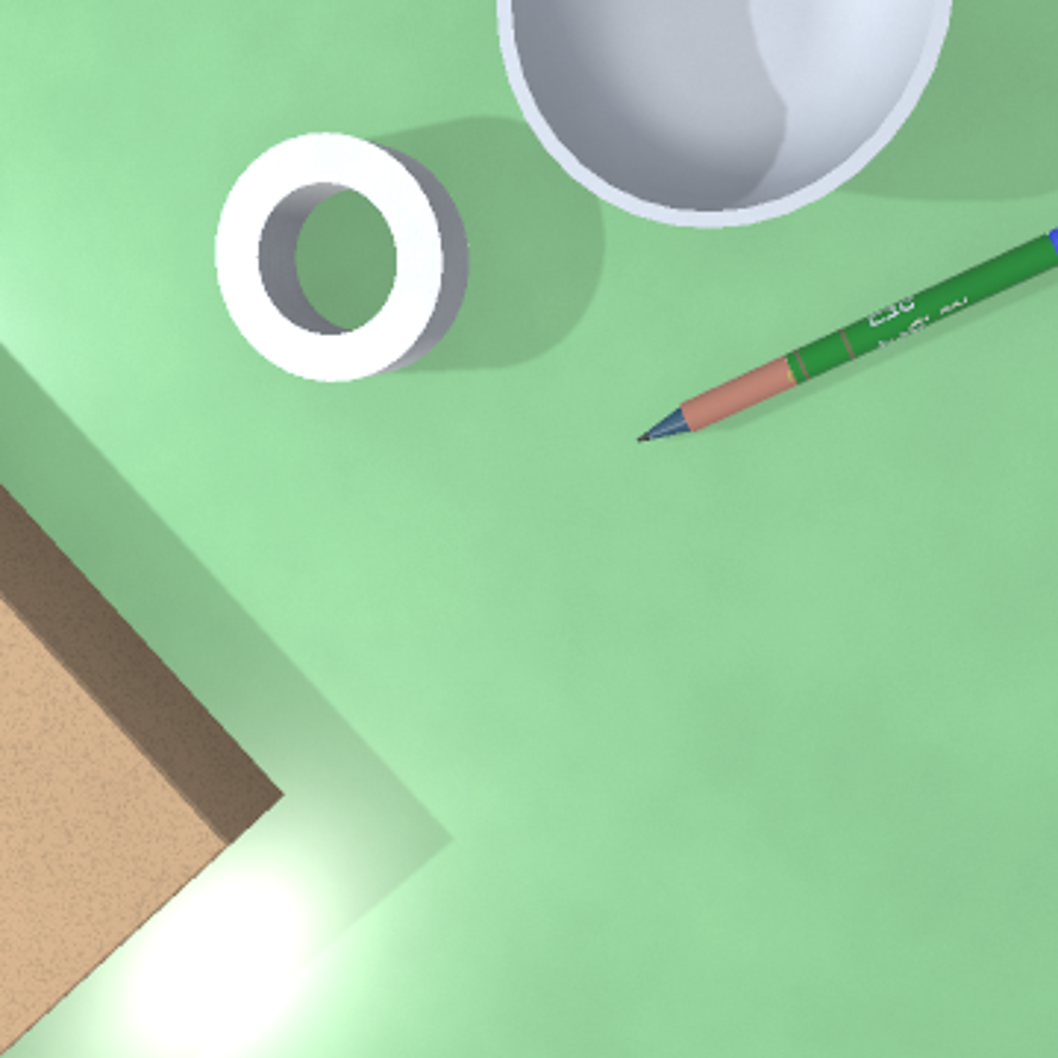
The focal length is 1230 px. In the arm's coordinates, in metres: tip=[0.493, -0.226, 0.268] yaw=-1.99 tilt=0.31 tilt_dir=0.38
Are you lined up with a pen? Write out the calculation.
Pen: at (886, 324)
Where the gripper would land: (754, 480)
Error right in the picture ~ 0.027 m
Error up in the picture ~ 0.034 m
Picture right, in the arm's axes = (cos(yaw), sin(yaw)) = (cos(-1.99), sin(-1.99)) = (-0.407, -0.913)
Picture up, in the arm's axes = (-sin(yaw), cos(yaw)) = (0.913, -0.407)
Move = error right * picture right + error up * picture up = 0.027 * (-0.407, -0.913) + 0.034 * (0.913, -0.407) = (0.020, -0.038) m
Target = tip + move = (0.493, -0.226) + (0.020, -0.038) = (0.513, -0.264) m
Length of the move = sqrt(0.020**2 + (-0.038)**2) = 0.043 m
Lined up (within 0.02 m)? 0.043 >= 0.02, so no
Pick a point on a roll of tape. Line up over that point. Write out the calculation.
Roll of tape: at (271, 257)
Where the gripper would land: (754, 480)
Error right in the picture ~ -0.106 m
Error up in the picture ~ 0.048 m
Picture right, in the arm's axes = (cos(yaw), sin(yaw)) = (cos(-1.99), sin(-1.99)) = (-0.407, -0.913)
Picture up, in the arm's axes = (-sin(yaw), cos(yaw)) = (0.913, -0.407)
Move = error right * picture right + error up * picture up = -0.106 * (-0.407, -0.913) + 0.048 * (0.913, -0.407) = (0.087, 0.077) m
Target = tip + move = (0.493, -0.226) + (0.087, 0.077) = (0.580, -0.149) m
Length of the move = sqrt(0.087**2 + 0.077**2) = 0.116 m
Lined up already (within 0.02 m)? 0.116 >= 0.02, so no
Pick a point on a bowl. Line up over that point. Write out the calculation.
Bowl: at (718, 95)
Where the gripper would land: (754, 480)
Error right in the picture ~ -0.009 m
Error up in the picture ~ 0.080 m
Picture right, in the arm's axes = (cos(yaw), sin(yaw)) = (cos(-1.99), sin(-1.99)) = (-0.407, -0.913)
Picture up, in the arm's axes = (-sin(yaw), cos(yaw)) = (0.913, -0.407)
Move = error right * picture right + error up * picture up = -0.009 * (-0.407, -0.913) + 0.080 * (0.913, -0.407) = (0.077, -0.024) m
Target = tip + move = (0.493, -0.226) + (0.077, -0.024) = (0.570, -0.250) m
Length of the move = sqrt(0.077**2 + (-0.024)**2) = 0.081 m
Lined up already (within 0.02 m)? 0.081 >= 0.02, so no
